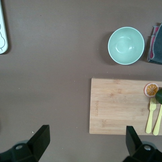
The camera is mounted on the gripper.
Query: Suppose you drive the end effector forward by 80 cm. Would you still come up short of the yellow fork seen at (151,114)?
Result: nope
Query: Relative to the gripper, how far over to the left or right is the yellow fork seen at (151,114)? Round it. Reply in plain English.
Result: About 23 cm right.
